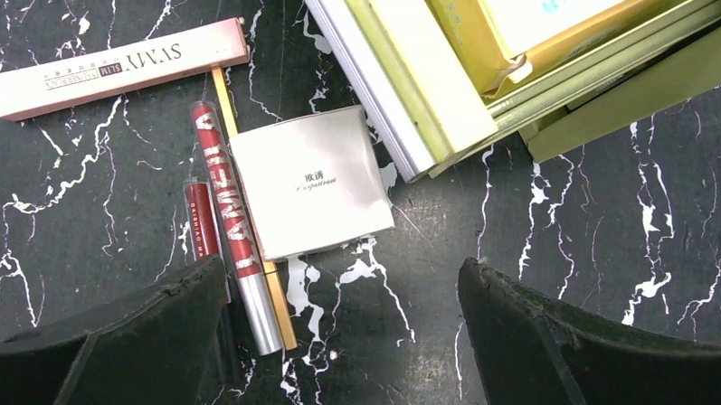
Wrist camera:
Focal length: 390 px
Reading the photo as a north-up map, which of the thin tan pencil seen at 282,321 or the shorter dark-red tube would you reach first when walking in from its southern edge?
the thin tan pencil
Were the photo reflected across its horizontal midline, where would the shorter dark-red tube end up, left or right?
left
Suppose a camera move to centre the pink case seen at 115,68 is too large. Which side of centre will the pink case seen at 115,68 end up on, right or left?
right
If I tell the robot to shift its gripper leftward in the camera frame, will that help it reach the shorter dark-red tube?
yes
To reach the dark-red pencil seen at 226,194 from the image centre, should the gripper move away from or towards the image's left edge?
towards
